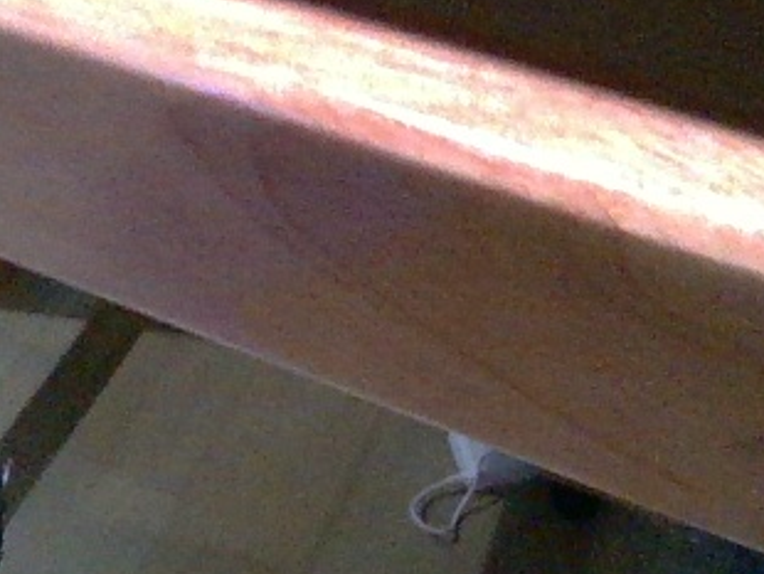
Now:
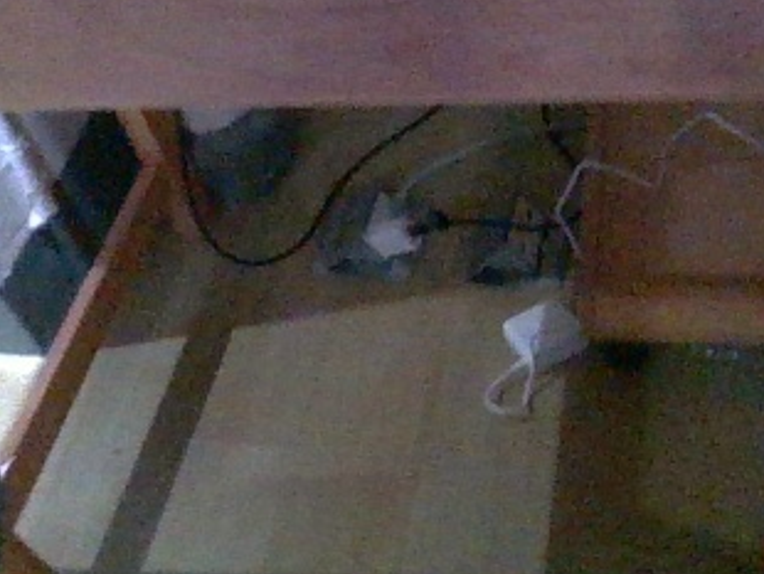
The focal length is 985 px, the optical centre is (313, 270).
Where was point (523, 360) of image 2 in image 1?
[464, 474]
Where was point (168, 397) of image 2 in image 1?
[44, 389]
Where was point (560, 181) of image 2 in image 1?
hidden
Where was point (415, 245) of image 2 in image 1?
hidden
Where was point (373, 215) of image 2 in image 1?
hidden
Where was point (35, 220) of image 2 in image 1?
out of view
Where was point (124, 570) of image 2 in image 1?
out of view
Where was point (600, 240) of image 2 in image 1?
hidden
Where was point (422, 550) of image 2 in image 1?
out of view
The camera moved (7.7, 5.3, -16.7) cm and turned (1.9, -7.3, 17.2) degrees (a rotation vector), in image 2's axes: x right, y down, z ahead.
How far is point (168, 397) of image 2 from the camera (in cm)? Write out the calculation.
In image 1: (44, 389)
Lens distortion: small
Without the rotation = (44, 389) rotated by (-1.9, 7.3, -17.2) degrees = (223, 473)
Parallax in y = 473 − 397 = 76 px
Pixels from centre = 473 − 270 = 203 px
Depth = (focal length × move down − pixels from centre × move ahead) / parallax = (985 × 5.3 − 203 × (-16.7)) / 76 = (5220.5 − (-3390.1)) / 76 = 8610.6 / 76 = 113.3 cm
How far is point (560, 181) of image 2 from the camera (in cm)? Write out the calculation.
In image 1: hidden, so can't triangulate
Estimated depth ≈ 117.5 cm
